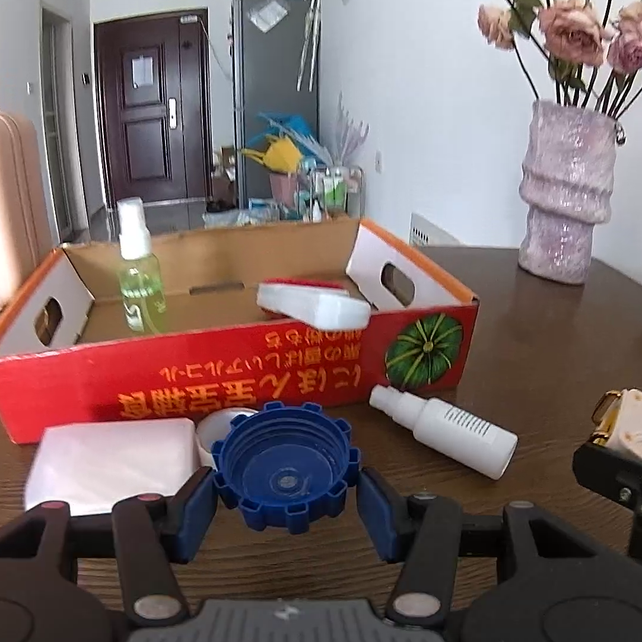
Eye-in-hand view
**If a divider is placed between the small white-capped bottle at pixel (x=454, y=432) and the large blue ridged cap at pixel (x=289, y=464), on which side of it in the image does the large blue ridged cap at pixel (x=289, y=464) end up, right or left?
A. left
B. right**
A

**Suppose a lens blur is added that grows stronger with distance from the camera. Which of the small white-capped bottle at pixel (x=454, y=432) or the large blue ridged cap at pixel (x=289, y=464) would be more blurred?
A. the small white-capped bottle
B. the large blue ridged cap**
A

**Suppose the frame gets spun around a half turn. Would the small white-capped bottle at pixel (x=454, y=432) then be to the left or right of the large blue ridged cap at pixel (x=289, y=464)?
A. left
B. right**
A

